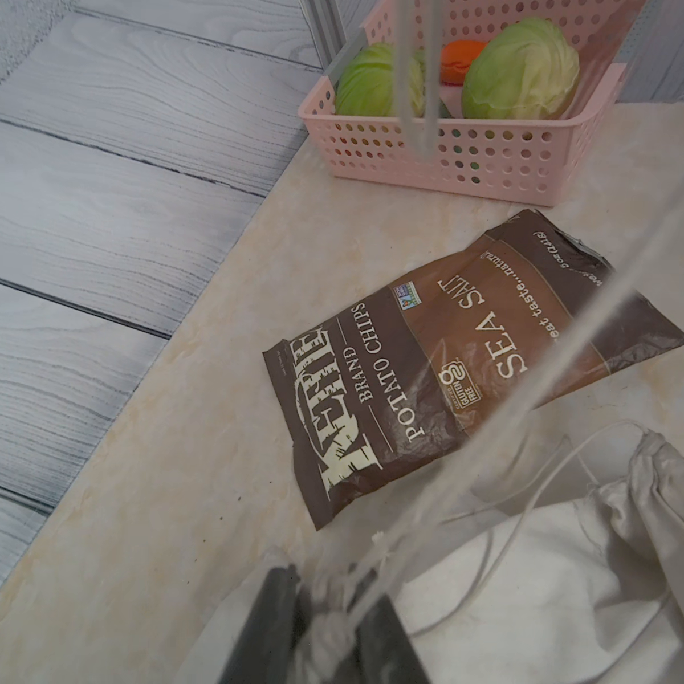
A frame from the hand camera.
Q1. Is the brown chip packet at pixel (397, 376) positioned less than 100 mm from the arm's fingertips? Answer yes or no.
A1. No

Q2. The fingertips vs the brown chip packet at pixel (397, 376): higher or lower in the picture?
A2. Lower

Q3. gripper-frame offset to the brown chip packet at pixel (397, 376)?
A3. 63 mm to the right, 44 mm down, 177 mm forward

